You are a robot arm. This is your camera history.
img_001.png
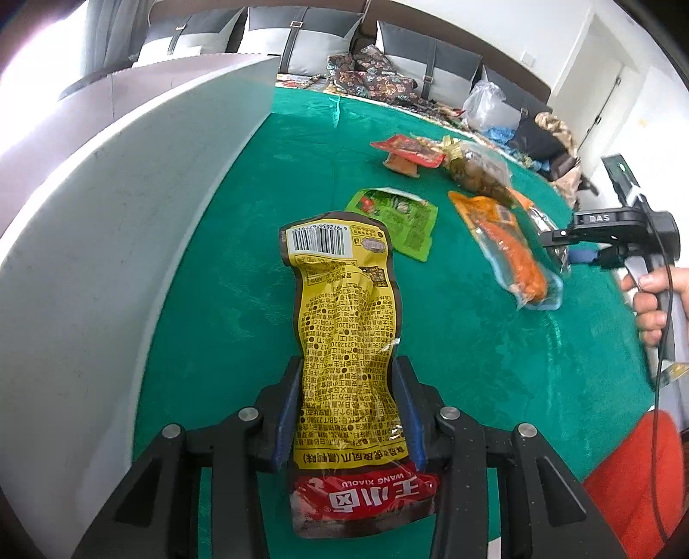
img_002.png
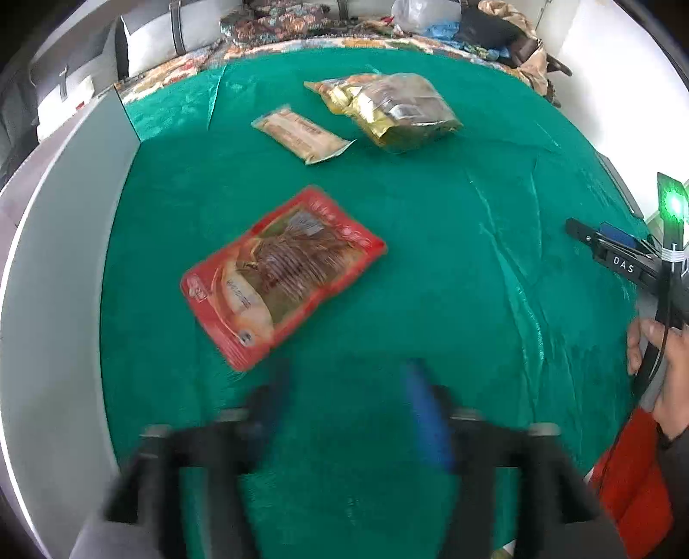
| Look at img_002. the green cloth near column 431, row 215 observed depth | 19 centimetres |
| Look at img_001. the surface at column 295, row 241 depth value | 14 centimetres |
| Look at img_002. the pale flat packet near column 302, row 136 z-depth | 20 centimetres |
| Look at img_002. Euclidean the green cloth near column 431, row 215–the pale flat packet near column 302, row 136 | 13 centimetres |
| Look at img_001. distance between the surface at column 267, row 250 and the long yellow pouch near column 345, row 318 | 8 centimetres |
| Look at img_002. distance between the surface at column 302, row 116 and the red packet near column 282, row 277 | 19 centimetres |
